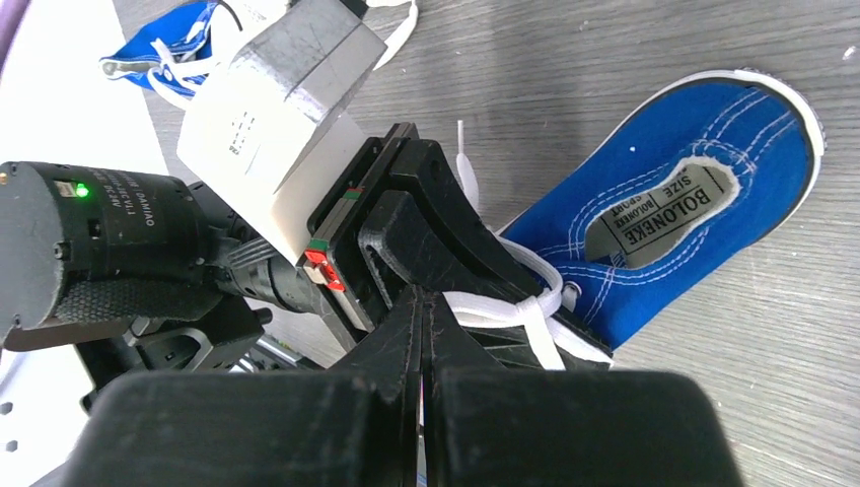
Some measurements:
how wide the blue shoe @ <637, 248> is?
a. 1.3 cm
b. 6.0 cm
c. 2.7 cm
b
